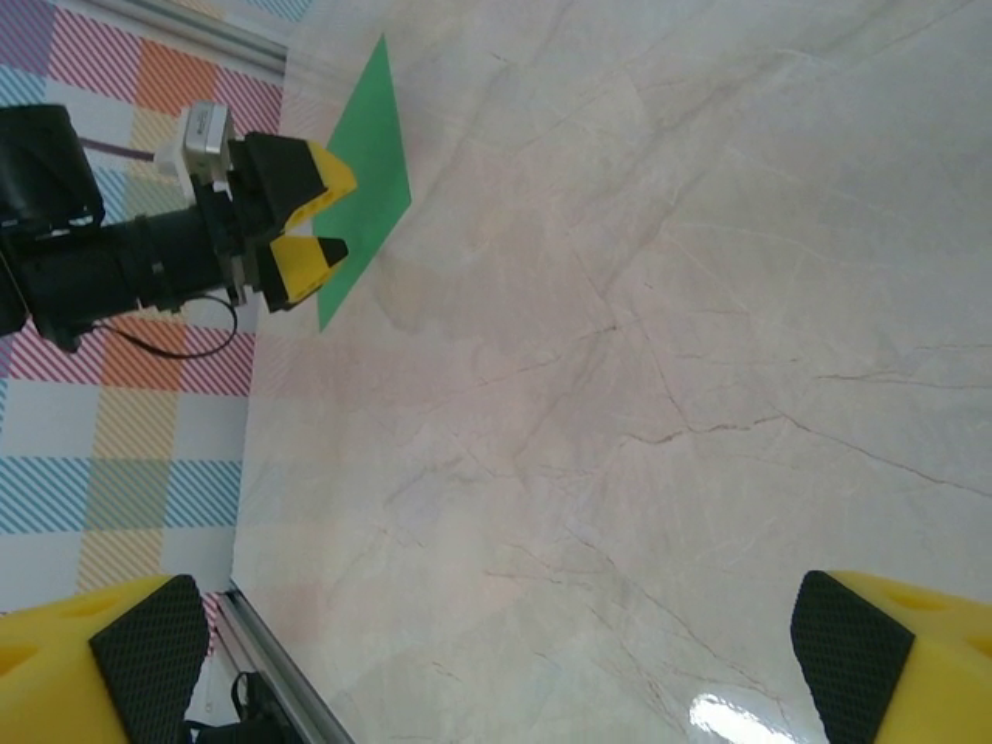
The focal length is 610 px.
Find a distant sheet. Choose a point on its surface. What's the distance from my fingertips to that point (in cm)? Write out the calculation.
Where the fingertips would meet: at (498, 604), depth ≈ 9.3 cm
Distant sheet: at (369, 148), depth ≈ 51.3 cm
Ahead = object depth - fingertip depth = 51.3 - 9.3 = 42.0 cm
Right of the fingertips ≈ -10.2 cm
Down from the fingertips ≈ -22.6 cm
Straight-line distance = √(ahead² + right² + down²) = √(42.0² + (-10.2)² + (-22.6)²) = 48.8 cm
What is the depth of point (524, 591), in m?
0.29
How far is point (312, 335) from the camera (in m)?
0.59
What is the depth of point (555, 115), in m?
0.30
